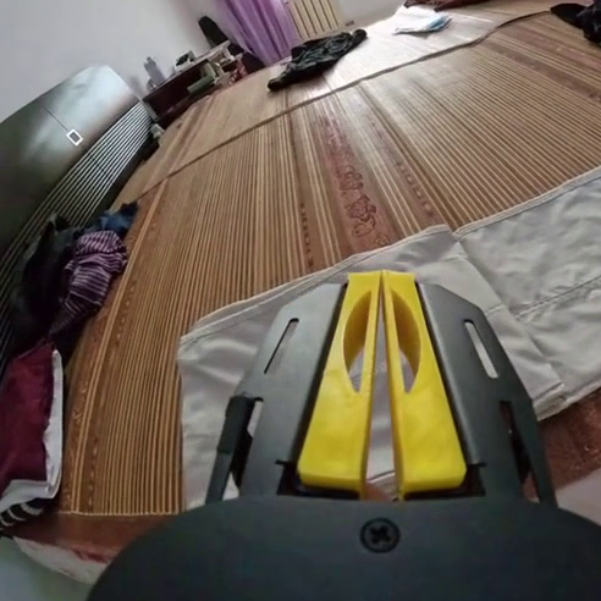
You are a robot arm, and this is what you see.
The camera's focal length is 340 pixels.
Operator: Would you say the spot at x=315, y=277 sits under 1 m away from the camera? Reply YES or NO.
Robot: YES.
Operator: Which is closest to the camera between the spot at x=538, y=274 and the spot at x=125, y=463? Use a full sentence.
Robot: Looking at the spot at x=538, y=274 and the spot at x=125, y=463, the camera sits closer to the spot at x=538, y=274.
Operator: How far does the spot at x=494, y=200 lie from the point of view of this shot? Report lengths in m. Use a full sentence.
Robot: The camera sees the spot at x=494, y=200 at a depth of 0.482 m.
Operator: How much farther from the viewer is the spot at x=132, y=49 than the spot at x=323, y=149? Report lengths in m. Use a full sentence.
Robot: Relative to the camera, the spot at x=132, y=49 is deeper than the spot at x=323, y=149 by 1.491 m.
Operator: Along the viewing direction, how far away is the spot at x=202, y=70? Report lengths in m. Use a full sentence.
Robot: The estimated depth of the spot at x=202, y=70 from the camera is 2.181 m.
